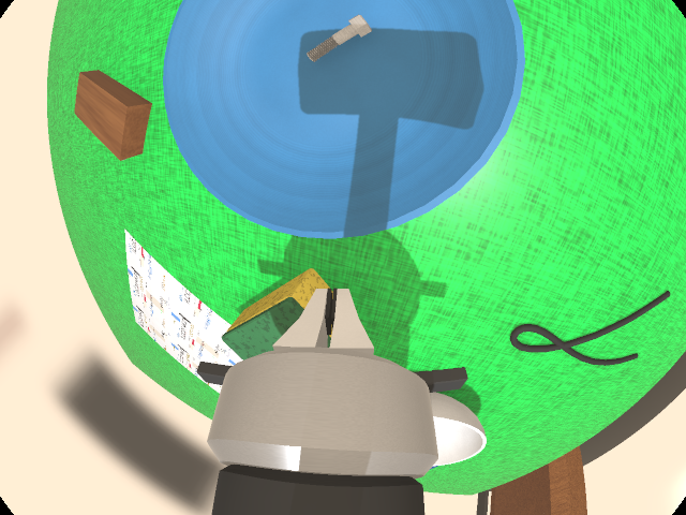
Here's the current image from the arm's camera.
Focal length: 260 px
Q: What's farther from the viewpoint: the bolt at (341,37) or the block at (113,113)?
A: The block is further away.
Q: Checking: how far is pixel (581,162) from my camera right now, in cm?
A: Maybe 8.4 centimeters.
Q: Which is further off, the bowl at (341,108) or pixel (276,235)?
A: Pixel (276,235) is the farther one.
